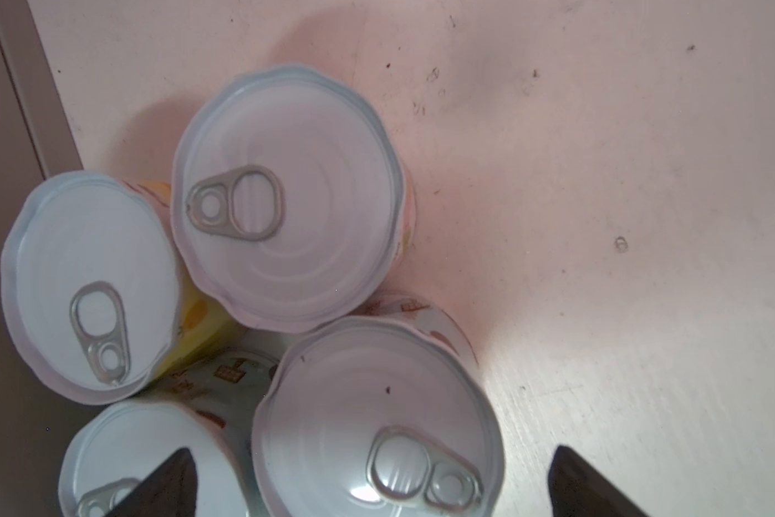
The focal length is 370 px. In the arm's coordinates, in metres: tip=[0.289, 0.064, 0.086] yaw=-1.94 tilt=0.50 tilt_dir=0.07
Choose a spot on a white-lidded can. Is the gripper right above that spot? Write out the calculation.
White-lidded can: at (378, 456)
Where the gripper would land: (373, 438)
Offset right in the image ≈ 0.001 m
Offset up in the image ≈ -0.005 m
Image right, in the arm's axes = (cos(yaw), sin(yaw)) = (cos(-1.94), sin(-1.94)) = (-0.361, -0.933)
Image up, in the arm's axes = (-sin(yaw), cos(yaw)) = (0.933, -0.361)
Move = offset right × image right + offset up × image up = 0.001 × (-0.361, -0.933) + (-0.005) × (0.933, -0.361) = (-0.005, 0.001) m
Target = tip + move = (0.289, 0.064) + (-0.005, 0.001) = (0.284, 0.065) m
Length of the move = √((-0.005)² + 0.001²) = 0.005 m
Lined up (within 0.02 m)? 0.005 < 0.02, so yes
